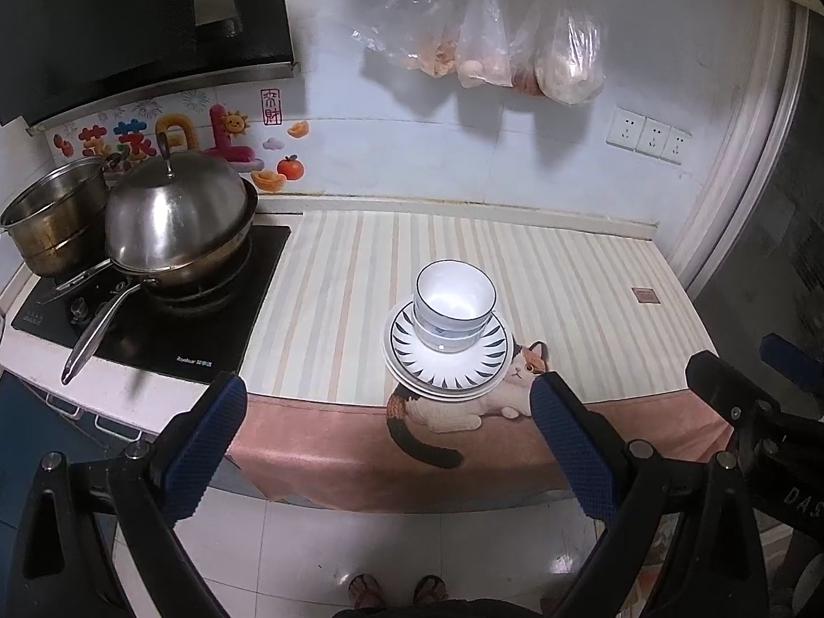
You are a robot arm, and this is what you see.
**Question:** In the real world, how wide is the bowl near x=452, y=295?
A: 2.4 centimetres
B: 6.9 centimetres
C: 4.1 centimetres
D: 11.7 centimetres
**Answer:** D: 11.7 centimetres

